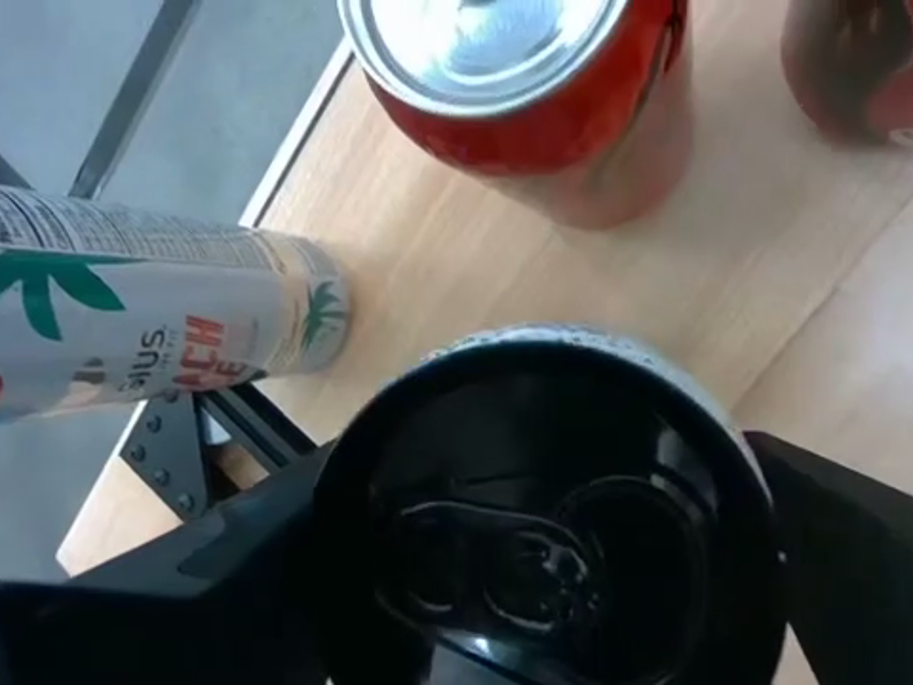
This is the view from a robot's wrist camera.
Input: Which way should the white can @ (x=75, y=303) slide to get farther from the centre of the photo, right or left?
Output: Left
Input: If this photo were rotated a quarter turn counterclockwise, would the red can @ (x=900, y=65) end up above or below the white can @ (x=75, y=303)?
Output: Above
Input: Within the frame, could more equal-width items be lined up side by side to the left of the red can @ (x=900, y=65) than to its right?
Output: Yes
